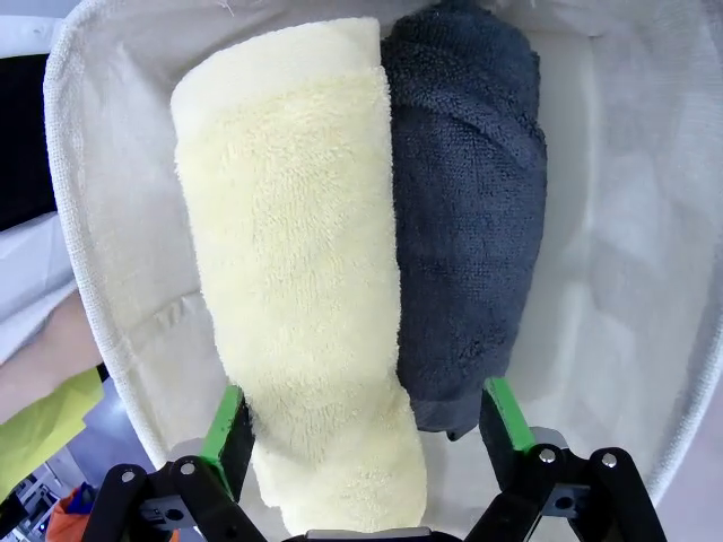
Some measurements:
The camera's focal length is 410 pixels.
Prompt: How far are the pale yellow towel @ (295, 260) and the dark grey towel @ (469, 226) from each other, in millimetres? Tell me briefly.
Response: About 67mm, straight-line.

Prompt: Tell me the distance from the camera to the dark grey towel @ (469, 226). Measure in millimetres. Tell me briefly.
Response: 143mm, roughly.

Prompt: What distance separates the point at (577, 258) from the camera, in millimetres? Tell me briefly.
Response: Around 210mm.

Prompt: If I'm looking through this camera, how far away is the pale yellow towel @ (295, 260), in millimetres? Tell me briefly.
Response: Roughly 111mm from the viewpoint.

